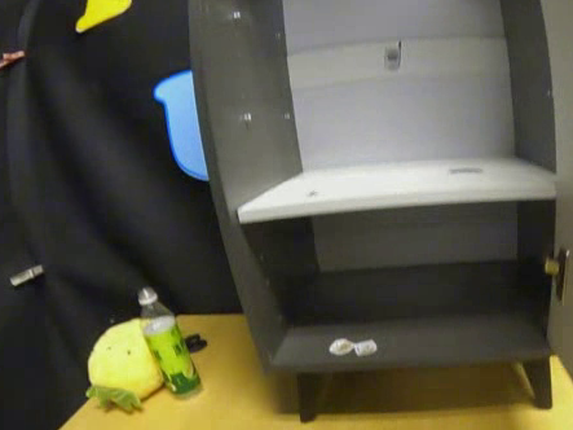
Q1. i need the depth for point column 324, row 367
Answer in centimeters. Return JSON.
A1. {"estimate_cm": 43.5}

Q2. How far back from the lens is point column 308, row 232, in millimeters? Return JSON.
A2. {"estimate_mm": 679}

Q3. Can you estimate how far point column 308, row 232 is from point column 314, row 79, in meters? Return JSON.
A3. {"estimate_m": 0.285}

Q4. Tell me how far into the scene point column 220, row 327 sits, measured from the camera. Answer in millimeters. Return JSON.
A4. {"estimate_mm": 845}

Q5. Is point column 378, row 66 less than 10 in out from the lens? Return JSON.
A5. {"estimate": false}

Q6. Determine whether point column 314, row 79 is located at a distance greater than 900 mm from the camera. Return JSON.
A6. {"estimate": false}

